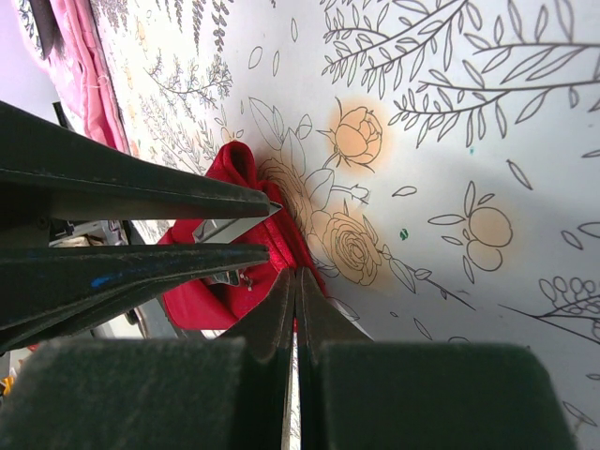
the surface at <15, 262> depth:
7 centimetres.
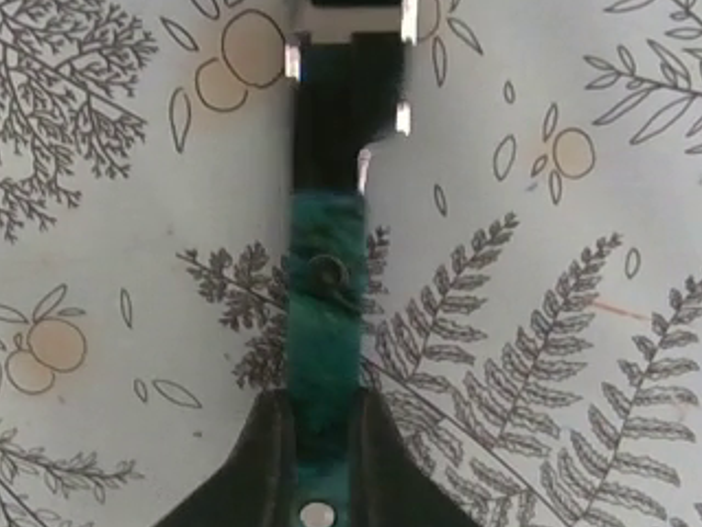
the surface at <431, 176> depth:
14 centimetres.
